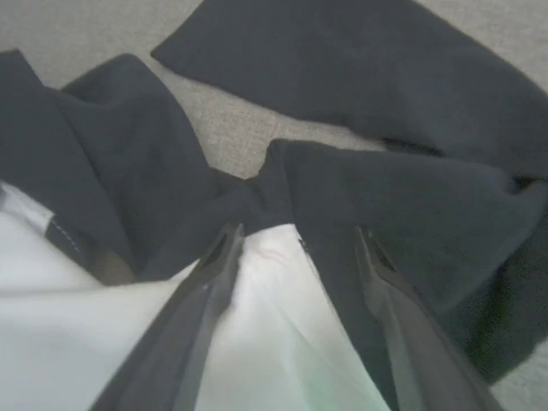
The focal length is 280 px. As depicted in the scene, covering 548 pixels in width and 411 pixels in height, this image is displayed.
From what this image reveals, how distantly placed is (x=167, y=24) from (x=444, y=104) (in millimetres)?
155

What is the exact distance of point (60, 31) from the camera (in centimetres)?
18.2

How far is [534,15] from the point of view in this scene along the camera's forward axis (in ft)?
0.38

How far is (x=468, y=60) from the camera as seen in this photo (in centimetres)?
11.8

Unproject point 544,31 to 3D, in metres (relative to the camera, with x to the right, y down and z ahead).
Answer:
(0.121, -0.078, 0.113)

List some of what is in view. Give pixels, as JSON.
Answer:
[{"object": "black sleeve", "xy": [436, 228]}]

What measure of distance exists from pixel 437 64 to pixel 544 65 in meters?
0.04

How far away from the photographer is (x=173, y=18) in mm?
163

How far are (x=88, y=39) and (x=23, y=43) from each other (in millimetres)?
58

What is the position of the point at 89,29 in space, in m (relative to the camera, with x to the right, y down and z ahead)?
(-0.115, -0.110, 0.175)

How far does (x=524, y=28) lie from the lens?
0.12 metres

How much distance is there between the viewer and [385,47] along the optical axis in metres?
0.13

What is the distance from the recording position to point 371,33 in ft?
0.45

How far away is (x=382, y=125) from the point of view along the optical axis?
126mm
